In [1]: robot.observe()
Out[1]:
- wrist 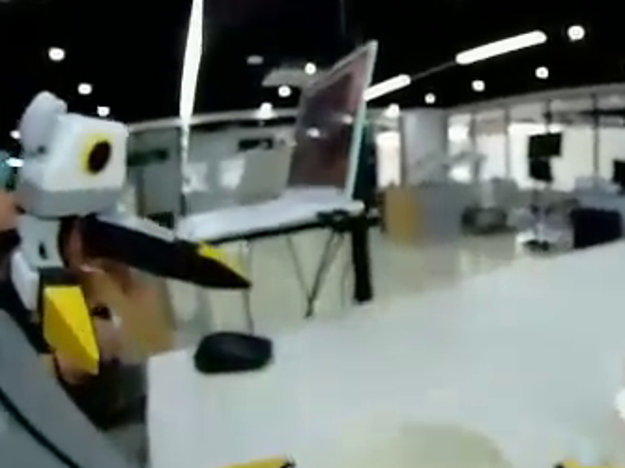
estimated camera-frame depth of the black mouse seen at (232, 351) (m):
0.430
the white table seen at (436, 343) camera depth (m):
0.429
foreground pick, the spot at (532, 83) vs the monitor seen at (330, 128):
monitor seen at (330, 128)
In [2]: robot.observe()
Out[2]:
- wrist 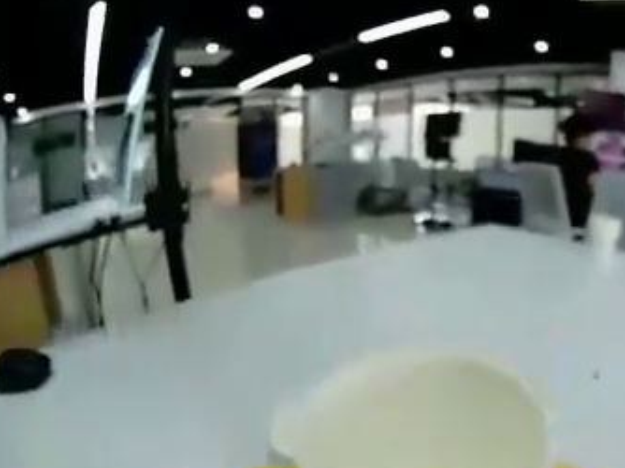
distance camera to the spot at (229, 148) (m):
6.210
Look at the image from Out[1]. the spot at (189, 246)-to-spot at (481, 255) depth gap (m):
4.030
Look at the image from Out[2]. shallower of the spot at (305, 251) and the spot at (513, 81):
spot at (305, 251)
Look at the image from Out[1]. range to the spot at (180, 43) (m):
4.224
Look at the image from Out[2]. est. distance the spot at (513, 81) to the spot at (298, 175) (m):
3.379
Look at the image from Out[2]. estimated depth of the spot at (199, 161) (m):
6.221
